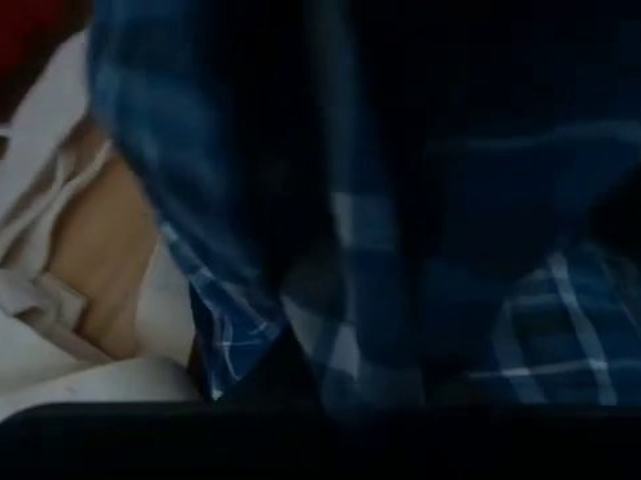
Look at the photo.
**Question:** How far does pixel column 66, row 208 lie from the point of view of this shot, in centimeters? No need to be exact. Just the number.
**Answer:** 26

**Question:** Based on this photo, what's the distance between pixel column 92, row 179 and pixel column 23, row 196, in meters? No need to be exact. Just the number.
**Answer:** 0.04

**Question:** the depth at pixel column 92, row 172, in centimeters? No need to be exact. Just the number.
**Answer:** 26

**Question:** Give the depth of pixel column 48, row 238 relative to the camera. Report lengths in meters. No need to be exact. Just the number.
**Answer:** 0.25

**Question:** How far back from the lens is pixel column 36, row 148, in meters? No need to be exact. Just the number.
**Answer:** 0.23

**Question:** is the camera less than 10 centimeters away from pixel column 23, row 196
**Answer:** no

